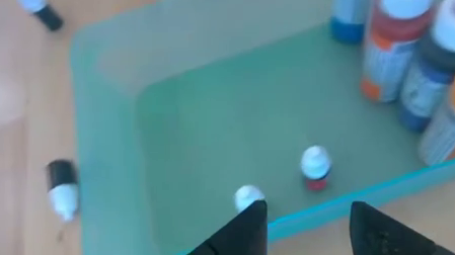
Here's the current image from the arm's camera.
The alignment correction needed for the red bottle at pixel (x=402, y=11) in the tool frame is 59 millimetres right and 74 millimetres up.
The tiny dark bottle at pixel (x=33, y=3) lies at roughly 308 millimetres from the camera.
Counting only the direction the gripper points, the red bottle at pixel (x=402, y=11) is ahead of the jaw tips by 100 millimetres.
Taken left-right from the claw, the tiny dark bottle at pixel (x=33, y=3) is located 239 millimetres left.
The up/down offset of the tiny dark bottle at pixel (x=33, y=3) from the tool axis, in the end effector's frame, is 95 millimetres up.
